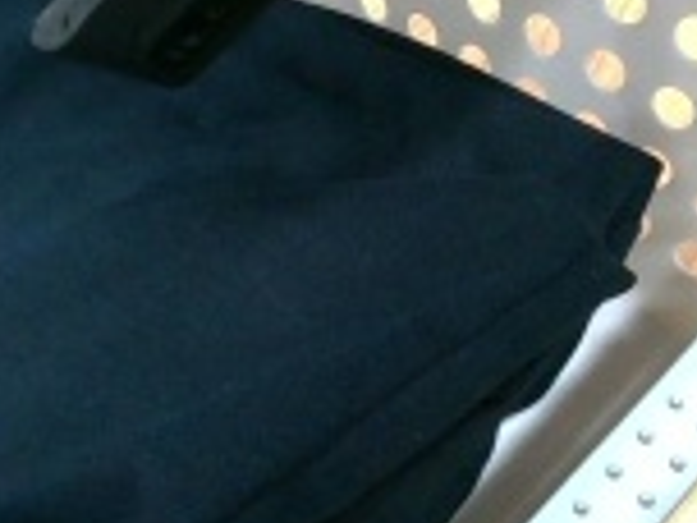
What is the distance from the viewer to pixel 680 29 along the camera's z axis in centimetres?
17.4

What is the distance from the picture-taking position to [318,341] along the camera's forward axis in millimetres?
151

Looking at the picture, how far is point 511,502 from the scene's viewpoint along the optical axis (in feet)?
0.651

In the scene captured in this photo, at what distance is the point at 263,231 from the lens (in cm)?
16.7

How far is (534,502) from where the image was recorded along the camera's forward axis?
19.8 centimetres

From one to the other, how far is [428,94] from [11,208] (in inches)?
3.31

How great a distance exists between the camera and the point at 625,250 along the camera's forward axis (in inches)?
7.65

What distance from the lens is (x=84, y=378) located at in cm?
14.9

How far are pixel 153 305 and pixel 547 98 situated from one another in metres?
0.094

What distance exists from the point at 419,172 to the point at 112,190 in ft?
0.187

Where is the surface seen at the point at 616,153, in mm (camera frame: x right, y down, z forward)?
(50, -20, 189)

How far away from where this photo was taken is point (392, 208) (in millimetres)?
169

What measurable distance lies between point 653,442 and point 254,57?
13.2 centimetres

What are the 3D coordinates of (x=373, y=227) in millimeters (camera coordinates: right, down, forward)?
(4, -6, 166)

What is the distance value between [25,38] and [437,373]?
0.119m

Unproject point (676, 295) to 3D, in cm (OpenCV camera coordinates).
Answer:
(6.8, 0.7, 20.9)

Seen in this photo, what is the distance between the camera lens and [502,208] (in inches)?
6.58

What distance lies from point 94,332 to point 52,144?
0.054 meters
